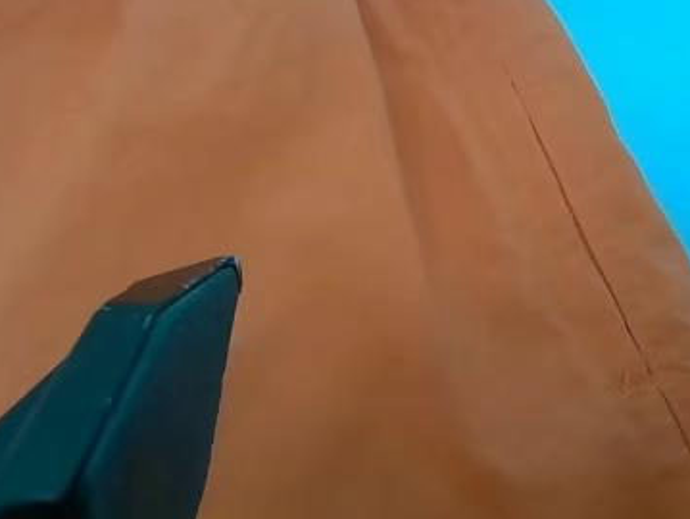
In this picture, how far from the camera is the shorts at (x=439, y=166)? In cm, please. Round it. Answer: 15 centimetres
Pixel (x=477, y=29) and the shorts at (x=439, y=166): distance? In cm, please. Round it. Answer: 4 centimetres
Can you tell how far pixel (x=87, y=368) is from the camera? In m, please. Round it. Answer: 0.07 metres
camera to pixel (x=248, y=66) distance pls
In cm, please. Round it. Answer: 15 centimetres
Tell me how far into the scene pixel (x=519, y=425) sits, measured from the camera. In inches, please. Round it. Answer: 5 inches
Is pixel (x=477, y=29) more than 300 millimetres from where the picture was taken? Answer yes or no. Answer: no
